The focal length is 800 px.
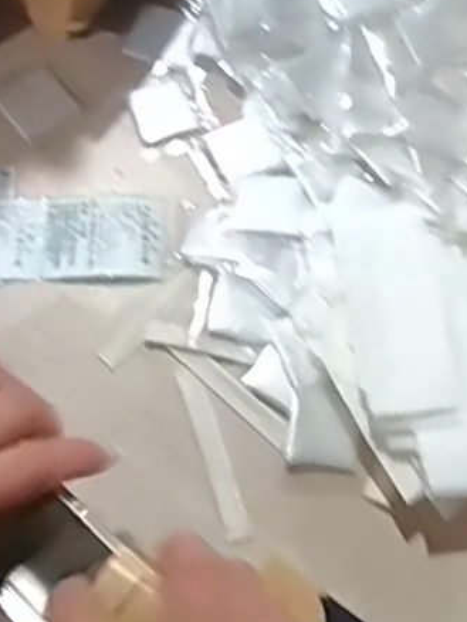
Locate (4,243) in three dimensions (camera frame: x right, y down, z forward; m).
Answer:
(-0.130, -0.039, 0.452)

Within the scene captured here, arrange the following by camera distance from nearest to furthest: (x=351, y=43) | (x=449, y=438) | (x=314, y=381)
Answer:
(x=449, y=438), (x=314, y=381), (x=351, y=43)

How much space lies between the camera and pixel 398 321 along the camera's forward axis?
15.55 inches

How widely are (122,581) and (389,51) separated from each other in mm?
339

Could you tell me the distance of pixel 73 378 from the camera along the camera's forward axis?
0.434 m

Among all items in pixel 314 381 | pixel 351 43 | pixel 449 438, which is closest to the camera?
pixel 449 438

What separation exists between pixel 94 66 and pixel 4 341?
18.1 centimetres

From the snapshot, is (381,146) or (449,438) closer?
(449,438)

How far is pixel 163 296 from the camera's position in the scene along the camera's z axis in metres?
0.443

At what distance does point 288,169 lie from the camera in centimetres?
47.2

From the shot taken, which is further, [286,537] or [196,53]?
[196,53]

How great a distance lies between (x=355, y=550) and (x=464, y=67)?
11.53 inches

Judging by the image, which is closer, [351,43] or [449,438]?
[449,438]

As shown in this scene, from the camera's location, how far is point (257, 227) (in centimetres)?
45.4

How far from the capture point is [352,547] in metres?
0.408

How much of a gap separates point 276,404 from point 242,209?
0.377 feet

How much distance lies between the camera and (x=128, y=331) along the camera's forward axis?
17.21 inches

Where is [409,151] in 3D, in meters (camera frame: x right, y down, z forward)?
(0.103, -0.094, 0.461)

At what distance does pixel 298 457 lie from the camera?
413 mm

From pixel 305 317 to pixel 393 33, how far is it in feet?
0.644

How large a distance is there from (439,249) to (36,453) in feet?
0.733

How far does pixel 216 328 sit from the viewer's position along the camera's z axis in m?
0.440

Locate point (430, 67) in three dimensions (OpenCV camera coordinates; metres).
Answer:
(0.122, -0.151, 0.480)
